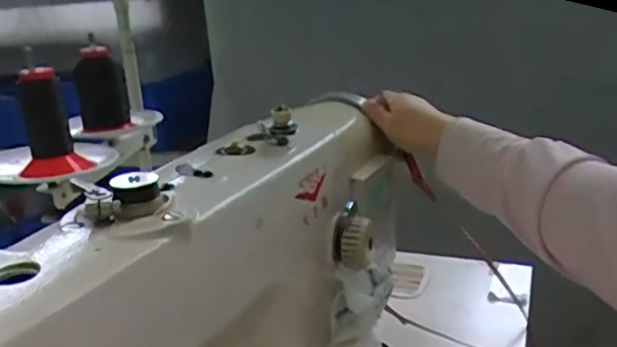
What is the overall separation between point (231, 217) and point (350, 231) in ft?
0.483

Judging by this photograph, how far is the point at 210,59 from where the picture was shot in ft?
5.195

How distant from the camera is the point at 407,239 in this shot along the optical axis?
27.83 inches

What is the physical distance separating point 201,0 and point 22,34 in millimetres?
764

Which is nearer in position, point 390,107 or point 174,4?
point 390,107

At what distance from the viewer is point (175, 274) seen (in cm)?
30.2

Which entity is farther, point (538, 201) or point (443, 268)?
point (443, 268)

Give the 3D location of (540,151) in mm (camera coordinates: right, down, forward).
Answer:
(174, -17, 446)

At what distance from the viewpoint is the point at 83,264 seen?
0.265 metres

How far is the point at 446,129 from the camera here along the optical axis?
516 mm

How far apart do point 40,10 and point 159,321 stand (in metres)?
1.792

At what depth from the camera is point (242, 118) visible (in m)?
1.550

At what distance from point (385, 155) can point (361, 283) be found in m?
0.144

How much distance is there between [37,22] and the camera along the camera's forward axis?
72.91 inches

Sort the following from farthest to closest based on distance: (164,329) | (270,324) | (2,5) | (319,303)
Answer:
(2,5)
(319,303)
(270,324)
(164,329)

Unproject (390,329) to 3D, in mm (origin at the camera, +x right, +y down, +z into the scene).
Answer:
(75, 143, 546)

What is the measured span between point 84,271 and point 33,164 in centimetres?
31.1

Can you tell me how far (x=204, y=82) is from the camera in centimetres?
161.6

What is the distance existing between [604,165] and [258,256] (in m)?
0.245

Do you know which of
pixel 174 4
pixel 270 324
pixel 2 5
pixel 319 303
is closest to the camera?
pixel 270 324

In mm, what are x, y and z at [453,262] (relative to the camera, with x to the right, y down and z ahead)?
(176, 108, 722)

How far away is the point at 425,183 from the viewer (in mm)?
590
